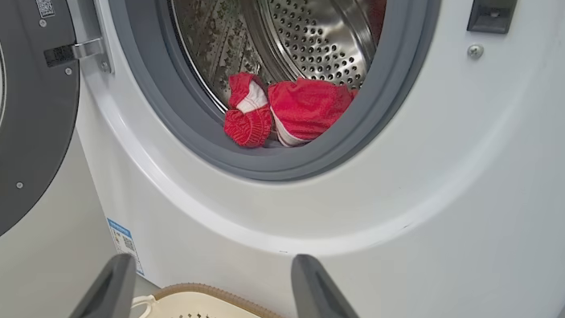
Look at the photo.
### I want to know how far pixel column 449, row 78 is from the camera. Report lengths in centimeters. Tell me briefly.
I'd say 28.2 cm.

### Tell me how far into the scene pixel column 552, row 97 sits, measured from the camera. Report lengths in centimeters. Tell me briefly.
Somewhere near 24.0 cm.

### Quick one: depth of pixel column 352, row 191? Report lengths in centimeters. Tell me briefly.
It's about 35.7 cm away.

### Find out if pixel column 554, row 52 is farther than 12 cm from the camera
Yes

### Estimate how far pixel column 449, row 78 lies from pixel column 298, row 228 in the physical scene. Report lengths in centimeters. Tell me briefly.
19.5 cm

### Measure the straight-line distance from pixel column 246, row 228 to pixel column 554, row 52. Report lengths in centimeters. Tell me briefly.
About 30.7 cm apart.

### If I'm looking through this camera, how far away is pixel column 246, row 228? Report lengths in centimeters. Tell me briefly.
Its depth is about 44.8 cm.

